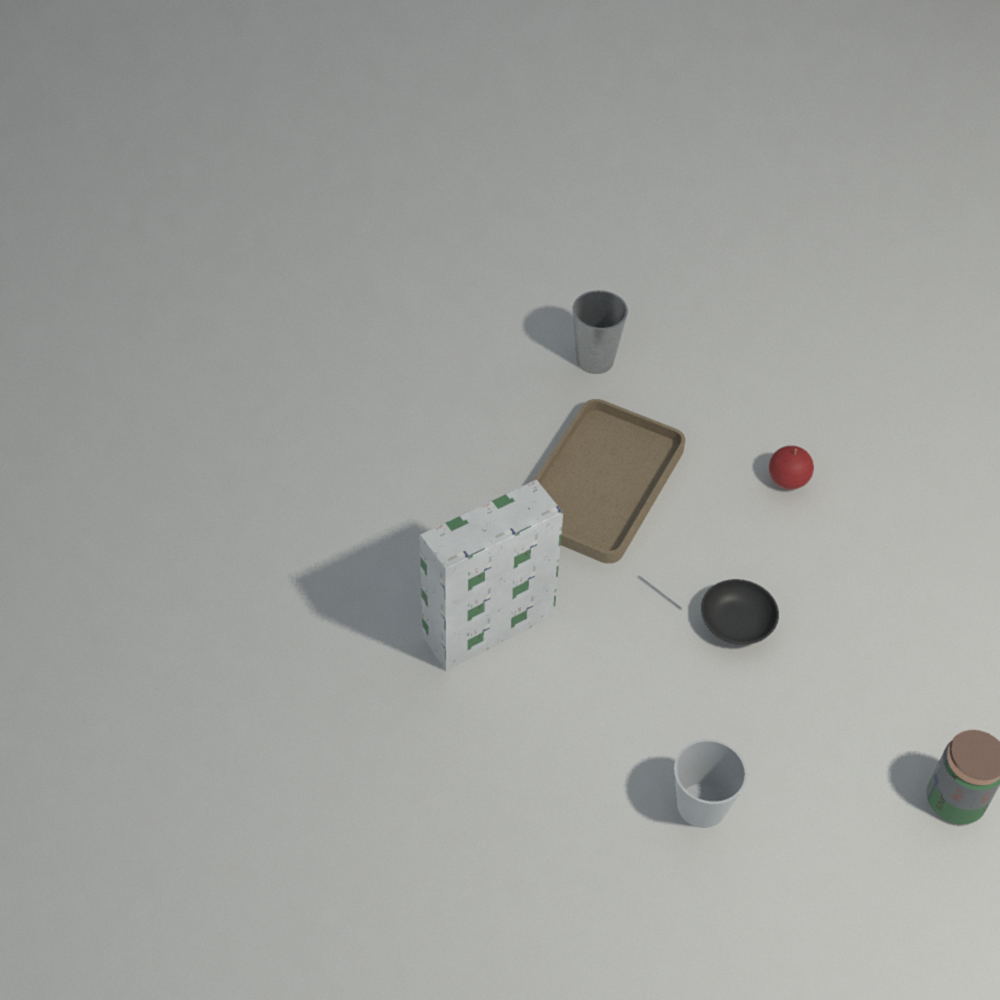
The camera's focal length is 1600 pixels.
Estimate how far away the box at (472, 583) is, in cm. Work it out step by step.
True span ≈ 18.9 cm
Opposite edges: (422, 608), (560, 542)
Span in the image = √((560 − 422)² + (608 − 542)²) = 153 px
Distance from the camera = focal length × true span / span in the image = 1600 × 18.9 / 153 = 197.6 cm
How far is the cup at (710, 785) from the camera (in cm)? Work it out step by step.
True span ≈ 10.1 cm
Opposite edges: (710, 739), (710, 826)
Span in the image = 826 − 739 = 87 px
Distance from the camera = focal length × true span / span in the image = 1600 × 10.1 / 87 = 185.7 cm
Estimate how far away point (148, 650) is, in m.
2.025
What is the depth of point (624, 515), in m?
2.172
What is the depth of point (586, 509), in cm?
217.7
